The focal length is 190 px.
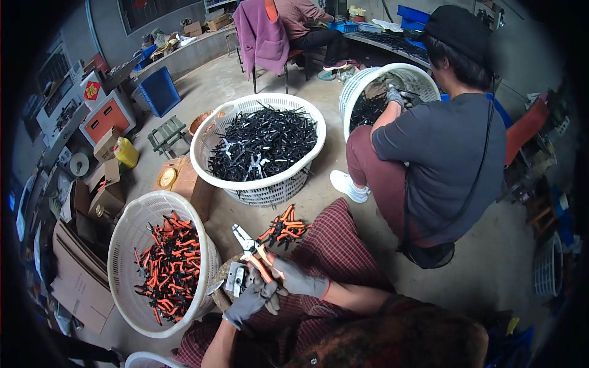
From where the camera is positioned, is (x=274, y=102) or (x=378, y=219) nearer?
(x=378, y=219)

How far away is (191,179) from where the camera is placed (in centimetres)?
84.6

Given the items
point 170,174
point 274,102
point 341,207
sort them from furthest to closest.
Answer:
point 274,102 > point 170,174 > point 341,207

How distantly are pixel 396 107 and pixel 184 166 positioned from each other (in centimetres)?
104.4

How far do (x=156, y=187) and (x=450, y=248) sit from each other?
145.5 centimetres

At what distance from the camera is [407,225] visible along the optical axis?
22.11 inches

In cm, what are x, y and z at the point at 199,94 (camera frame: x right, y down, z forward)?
(-118.1, -113.9, 177.3)

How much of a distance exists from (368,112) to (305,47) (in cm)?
84.3

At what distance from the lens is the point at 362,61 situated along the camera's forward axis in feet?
6.757

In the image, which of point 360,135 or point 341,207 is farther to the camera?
point 360,135

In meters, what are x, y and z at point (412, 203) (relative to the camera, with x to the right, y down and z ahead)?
(0.349, 0.037, 0.515)

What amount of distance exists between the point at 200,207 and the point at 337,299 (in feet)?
2.628

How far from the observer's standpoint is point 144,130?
154.3 cm

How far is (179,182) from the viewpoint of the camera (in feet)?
2.786

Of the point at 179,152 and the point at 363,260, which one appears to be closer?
the point at 363,260

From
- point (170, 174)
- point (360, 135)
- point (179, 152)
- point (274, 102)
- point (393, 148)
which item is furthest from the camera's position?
point (179, 152)

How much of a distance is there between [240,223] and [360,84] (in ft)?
3.019

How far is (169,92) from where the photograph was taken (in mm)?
1560

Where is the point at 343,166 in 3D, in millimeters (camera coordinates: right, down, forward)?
(248, -143, 1060)

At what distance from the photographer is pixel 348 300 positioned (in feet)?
1.132

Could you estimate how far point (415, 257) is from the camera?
1.904 ft

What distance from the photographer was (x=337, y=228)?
49.5cm

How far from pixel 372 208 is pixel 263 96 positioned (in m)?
0.906
